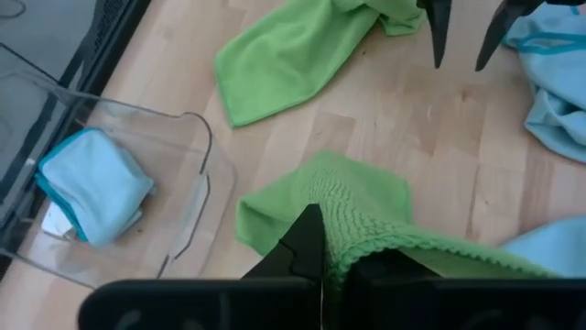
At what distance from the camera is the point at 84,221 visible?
1.039 ft

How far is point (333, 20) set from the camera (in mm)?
348

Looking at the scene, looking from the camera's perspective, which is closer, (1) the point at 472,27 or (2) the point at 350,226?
(2) the point at 350,226

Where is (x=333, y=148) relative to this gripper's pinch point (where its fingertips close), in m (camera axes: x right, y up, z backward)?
(0.035, 0.042, -0.236)

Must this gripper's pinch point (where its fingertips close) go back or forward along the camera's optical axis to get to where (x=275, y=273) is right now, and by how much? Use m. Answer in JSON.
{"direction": "back", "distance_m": 0.050}

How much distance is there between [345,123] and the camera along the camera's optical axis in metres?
0.35

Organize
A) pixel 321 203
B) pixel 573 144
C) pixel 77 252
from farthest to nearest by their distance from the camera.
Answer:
pixel 77 252
pixel 573 144
pixel 321 203

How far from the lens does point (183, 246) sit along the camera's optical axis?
33.2 cm

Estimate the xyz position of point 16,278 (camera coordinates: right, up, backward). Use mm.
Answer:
(-327, -130, -345)

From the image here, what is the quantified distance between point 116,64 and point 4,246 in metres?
0.27

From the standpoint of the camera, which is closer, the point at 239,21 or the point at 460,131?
the point at 460,131

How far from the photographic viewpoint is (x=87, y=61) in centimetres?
40.7

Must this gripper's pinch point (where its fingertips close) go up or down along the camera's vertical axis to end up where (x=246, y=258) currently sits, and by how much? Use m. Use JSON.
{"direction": "down", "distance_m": 0.079}

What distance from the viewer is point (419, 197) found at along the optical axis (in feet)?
1.04

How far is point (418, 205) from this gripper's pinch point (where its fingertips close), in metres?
0.24

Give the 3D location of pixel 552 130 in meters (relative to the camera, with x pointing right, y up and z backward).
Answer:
(0.272, 0.039, -0.310)

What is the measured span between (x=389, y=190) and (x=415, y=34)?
211mm

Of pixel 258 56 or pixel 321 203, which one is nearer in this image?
pixel 321 203

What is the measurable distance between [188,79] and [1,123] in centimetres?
22.4

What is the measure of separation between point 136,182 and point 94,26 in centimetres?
28.3

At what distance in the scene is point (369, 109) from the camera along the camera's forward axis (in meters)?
0.35

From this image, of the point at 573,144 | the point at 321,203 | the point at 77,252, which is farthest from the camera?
the point at 77,252

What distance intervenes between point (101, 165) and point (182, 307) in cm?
36.5

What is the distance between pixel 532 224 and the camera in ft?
0.97

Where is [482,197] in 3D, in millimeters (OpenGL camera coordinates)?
(198, -32, -310)

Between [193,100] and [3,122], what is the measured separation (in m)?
0.23

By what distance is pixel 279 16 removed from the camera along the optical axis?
392mm
